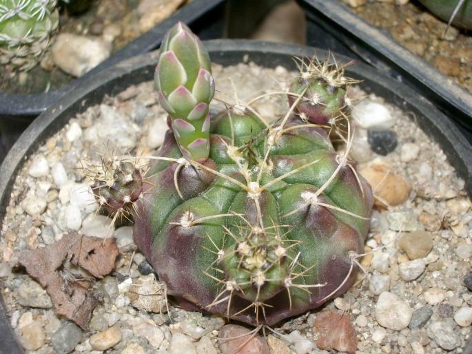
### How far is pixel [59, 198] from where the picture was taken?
The depth is 20.7 cm.

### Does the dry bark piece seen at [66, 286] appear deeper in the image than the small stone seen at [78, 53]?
No.

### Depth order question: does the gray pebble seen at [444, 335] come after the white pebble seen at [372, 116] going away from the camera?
No.

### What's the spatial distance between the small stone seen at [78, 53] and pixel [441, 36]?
approx 9.6 cm

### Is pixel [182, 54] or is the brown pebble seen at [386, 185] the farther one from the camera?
The brown pebble seen at [386, 185] is more distant.

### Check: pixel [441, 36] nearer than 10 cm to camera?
No.

